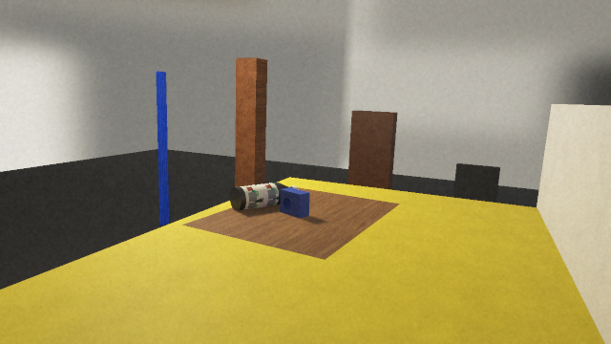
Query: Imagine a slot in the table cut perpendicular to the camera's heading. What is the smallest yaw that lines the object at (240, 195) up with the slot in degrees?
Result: 37
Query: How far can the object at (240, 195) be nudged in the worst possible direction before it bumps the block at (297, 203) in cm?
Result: 3.3
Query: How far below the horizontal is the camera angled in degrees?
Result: 10
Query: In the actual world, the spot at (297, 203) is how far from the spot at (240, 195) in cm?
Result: 14.7
